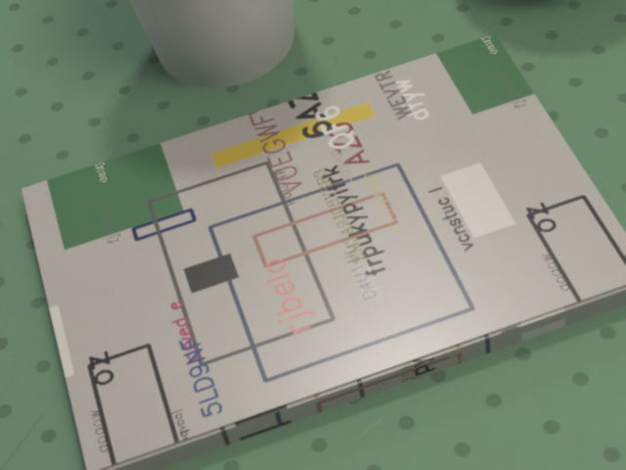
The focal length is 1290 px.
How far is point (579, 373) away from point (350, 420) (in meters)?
0.072

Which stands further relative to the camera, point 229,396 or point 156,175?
point 156,175

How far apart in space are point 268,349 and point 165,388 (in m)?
0.034

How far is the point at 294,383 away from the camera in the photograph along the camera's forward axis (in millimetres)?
398

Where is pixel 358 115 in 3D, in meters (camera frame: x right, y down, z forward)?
(0.017, -0.044, 0.469)

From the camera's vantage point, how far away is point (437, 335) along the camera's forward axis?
1.320ft

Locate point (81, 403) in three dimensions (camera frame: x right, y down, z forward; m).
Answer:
(-0.073, 0.053, 0.404)

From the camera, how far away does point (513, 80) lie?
0.470 metres

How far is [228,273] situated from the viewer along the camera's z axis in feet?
1.410

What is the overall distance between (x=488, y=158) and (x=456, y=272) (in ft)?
0.168

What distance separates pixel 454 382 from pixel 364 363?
29 mm

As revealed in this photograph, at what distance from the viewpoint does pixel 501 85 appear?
0.469m

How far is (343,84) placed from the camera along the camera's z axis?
1.577 ft

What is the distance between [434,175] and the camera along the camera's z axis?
445 millimetres

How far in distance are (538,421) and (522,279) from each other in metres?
0.048

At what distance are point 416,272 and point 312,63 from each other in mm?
122

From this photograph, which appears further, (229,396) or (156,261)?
(156,261)

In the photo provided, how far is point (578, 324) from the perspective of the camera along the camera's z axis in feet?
1.342

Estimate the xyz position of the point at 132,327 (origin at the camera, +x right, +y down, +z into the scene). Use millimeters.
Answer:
(-59, 30, 421)

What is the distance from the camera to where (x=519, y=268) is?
16.32 inches

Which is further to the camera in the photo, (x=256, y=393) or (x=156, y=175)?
(x=156, y=175)
